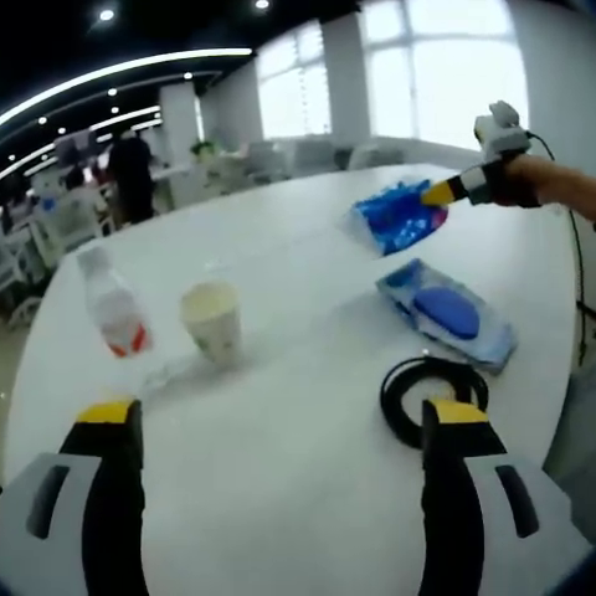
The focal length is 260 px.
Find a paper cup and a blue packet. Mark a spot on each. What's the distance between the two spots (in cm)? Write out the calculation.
Paper cup: pixel (210, 304), depth: about 28.3 cm
Blue packet: pixel (395, 216), depth: about 28.6 cm
Offset in the image plane: about 23.8 cm
Depth offset = 28.6 - 28.3 = 0.3 cm
Total distance = sqrt(offset in the image plane^2 + depth offset^2) = sqrt(23.8^2 + 0.3^2) = 23.8 cm
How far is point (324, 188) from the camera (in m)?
0.98
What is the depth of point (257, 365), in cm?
28.9
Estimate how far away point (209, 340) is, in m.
0.26
